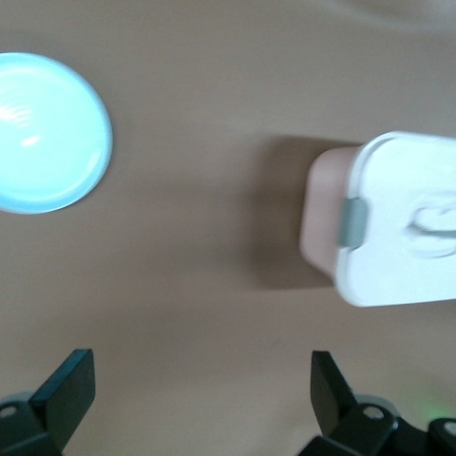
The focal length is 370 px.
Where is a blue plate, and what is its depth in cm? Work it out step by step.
Location: (23, 133)
Endpoints: (21, 53), (21, 213)
Apparent span = 213 - 53 = 160 px
Actual span ≈ 18.6 cm
Distance from the camera = focal length · actual span / apparent span = 370 · 18.6 / 160 = 43.0 cm
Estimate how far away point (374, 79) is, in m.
0.61
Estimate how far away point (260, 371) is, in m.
0.66
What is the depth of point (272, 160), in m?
0.58
